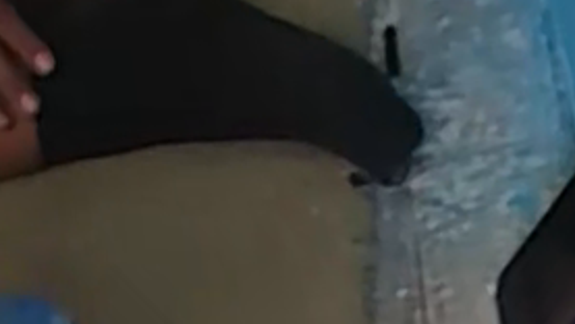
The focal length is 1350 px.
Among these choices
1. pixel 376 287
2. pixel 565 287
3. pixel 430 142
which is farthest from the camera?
pixel 430 142

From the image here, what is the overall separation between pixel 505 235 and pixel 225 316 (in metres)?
0.174

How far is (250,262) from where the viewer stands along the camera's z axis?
792 mm

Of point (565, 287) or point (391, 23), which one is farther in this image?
point (391, 23)

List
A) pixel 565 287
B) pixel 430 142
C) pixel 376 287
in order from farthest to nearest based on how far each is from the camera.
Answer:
pixel 430 142
pixel 376 287
pixel 565 287

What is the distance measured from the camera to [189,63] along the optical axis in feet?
2.848

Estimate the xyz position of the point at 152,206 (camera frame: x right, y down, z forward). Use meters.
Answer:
(-0.084, 0.028, 0.841)

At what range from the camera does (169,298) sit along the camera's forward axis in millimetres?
784

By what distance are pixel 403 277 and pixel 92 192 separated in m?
0.206

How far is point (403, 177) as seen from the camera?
0.831 metres

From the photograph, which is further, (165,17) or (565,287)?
(165,17)

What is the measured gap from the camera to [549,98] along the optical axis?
36.13 inches

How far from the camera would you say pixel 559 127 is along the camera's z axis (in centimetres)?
90.4

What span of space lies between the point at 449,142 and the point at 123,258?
0.745ft

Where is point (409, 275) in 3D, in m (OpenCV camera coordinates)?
(0.072, 0.066, 0.799)

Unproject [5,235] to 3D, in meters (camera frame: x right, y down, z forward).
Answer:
(-0.173, 0.045, 0.830)

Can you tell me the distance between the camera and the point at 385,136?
32.87 inches

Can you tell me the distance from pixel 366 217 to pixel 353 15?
20.4 centimetres

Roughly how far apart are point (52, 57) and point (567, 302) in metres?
0.359

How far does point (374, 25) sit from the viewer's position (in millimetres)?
981

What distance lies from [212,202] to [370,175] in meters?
0.099

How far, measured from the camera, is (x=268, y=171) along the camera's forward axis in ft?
2.790

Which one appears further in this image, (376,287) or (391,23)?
(391,23)
